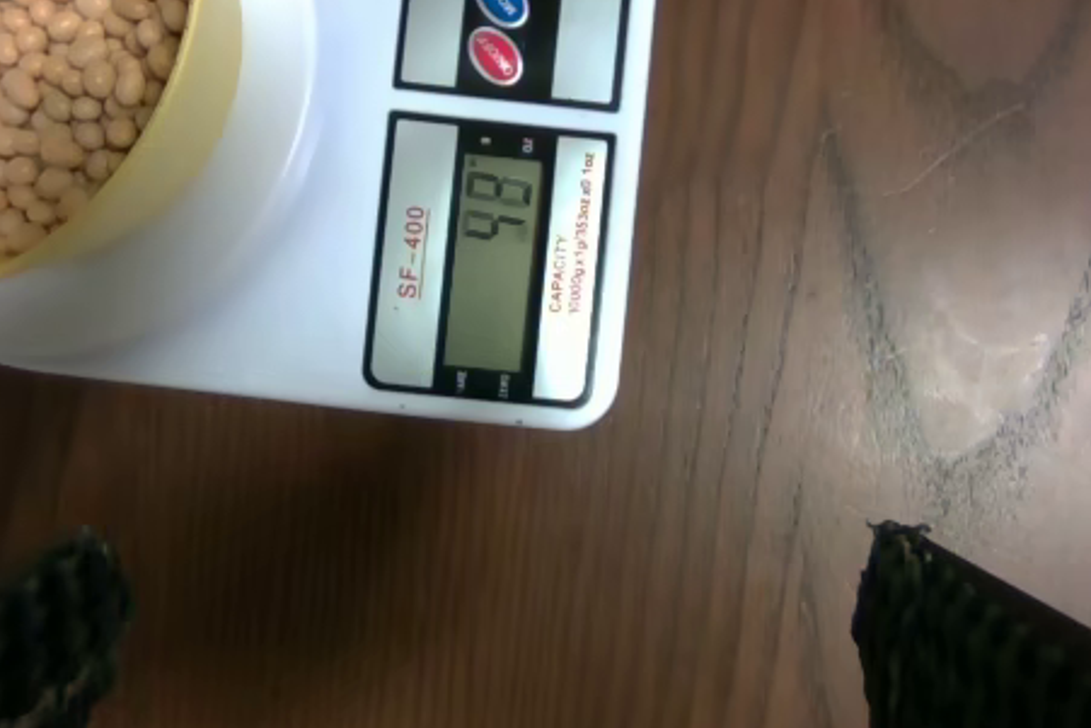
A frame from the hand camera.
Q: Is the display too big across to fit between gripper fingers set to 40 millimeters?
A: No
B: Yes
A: A: No
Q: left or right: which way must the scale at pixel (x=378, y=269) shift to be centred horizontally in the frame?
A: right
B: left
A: A: right
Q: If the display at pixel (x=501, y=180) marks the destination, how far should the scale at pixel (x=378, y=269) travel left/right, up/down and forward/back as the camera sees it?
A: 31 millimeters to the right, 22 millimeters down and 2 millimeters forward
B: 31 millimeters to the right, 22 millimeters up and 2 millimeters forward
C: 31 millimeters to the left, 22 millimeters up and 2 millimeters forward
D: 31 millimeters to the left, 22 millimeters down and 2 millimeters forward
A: B: 31 millimeters to the right, 22 millimeters up and 2 millimeters forward
